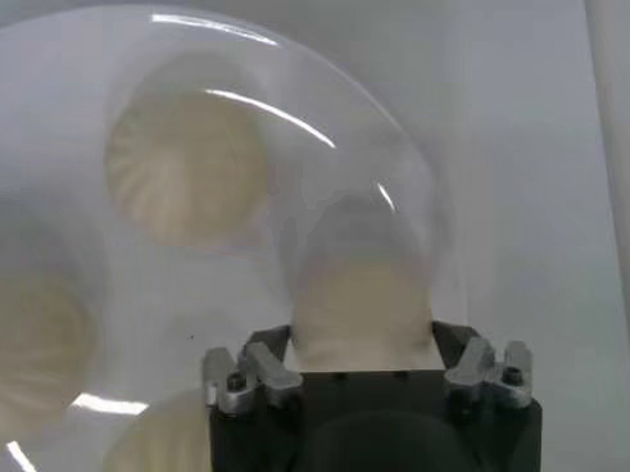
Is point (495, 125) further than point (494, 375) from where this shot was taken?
Yes

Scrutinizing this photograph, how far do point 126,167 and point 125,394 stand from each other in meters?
0.119

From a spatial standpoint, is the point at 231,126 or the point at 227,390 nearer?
the point at 227,390

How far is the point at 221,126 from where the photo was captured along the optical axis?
0.240 metres

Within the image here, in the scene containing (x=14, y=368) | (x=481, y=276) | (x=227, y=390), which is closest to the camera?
(x=227, y=390)

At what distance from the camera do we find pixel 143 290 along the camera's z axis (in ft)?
0.763

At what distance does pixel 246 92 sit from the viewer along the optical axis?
0.788 feet

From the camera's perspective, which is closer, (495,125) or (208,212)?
(208,212)

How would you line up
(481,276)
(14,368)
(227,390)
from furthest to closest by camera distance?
(481,276), (14,368), (227,390)

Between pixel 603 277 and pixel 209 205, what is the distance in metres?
0.263

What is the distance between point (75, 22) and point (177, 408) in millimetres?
202

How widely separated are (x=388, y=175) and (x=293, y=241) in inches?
2.67

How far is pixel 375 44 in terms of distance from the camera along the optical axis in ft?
0.880

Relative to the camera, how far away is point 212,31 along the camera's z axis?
0.232 metres

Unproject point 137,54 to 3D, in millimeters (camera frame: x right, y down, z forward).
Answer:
(-92, -94, 229)

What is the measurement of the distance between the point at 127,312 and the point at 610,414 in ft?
1.020

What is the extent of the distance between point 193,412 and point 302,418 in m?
0.114

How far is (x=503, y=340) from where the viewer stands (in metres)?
0.258

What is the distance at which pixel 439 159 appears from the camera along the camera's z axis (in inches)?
10.49

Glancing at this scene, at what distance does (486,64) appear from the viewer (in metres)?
0.277

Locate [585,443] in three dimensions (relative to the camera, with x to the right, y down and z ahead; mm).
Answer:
(180, 138, 262)

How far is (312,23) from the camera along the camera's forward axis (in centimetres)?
26.4

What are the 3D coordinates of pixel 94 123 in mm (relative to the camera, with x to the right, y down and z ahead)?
(-114, -58, 231)
